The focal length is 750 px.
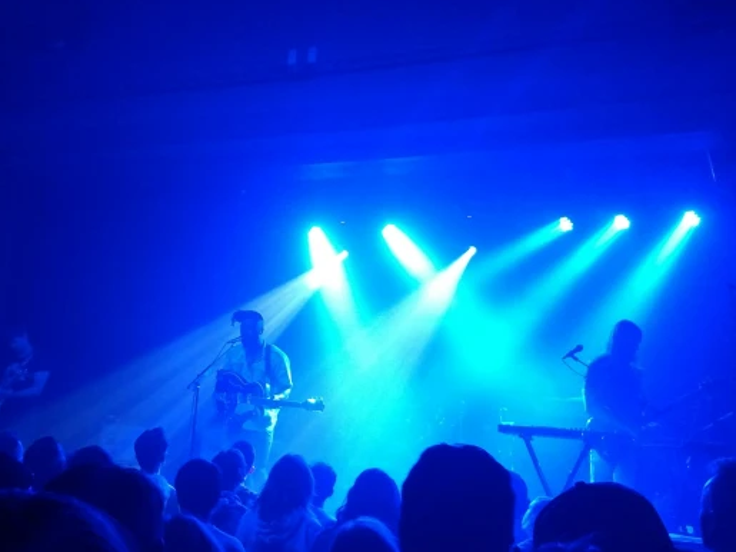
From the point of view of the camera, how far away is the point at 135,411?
588 inches

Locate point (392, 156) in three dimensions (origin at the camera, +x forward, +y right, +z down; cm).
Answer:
(1256, 39, -197)

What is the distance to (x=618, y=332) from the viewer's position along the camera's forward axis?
328 inches

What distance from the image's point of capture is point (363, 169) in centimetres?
1322

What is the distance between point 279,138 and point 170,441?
19.3 ft

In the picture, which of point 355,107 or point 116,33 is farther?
point 355,107

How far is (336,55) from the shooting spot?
9.46 meters

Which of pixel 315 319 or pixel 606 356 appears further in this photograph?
pixel 315 319

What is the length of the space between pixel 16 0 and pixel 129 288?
7727 millimetres

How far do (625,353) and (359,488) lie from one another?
469 centimetres

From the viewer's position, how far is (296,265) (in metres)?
15.6

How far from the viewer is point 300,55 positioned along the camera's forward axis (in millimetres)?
9480

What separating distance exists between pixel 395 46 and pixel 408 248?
22.6 feet

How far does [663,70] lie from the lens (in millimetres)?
9669

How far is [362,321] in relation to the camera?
1623 cm

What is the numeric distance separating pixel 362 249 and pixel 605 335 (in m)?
5.12

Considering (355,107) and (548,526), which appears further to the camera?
(355,107)

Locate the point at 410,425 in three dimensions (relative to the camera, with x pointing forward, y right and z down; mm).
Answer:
(14778, 827, 2928)

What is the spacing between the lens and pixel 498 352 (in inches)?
613

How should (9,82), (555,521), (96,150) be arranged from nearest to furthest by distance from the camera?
(555,521) < (9,82) < (96,150)

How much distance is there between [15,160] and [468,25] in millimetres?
8808

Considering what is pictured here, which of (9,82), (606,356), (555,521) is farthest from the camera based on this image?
(9,82)

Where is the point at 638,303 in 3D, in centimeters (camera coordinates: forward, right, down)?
(1469, 511, 54)
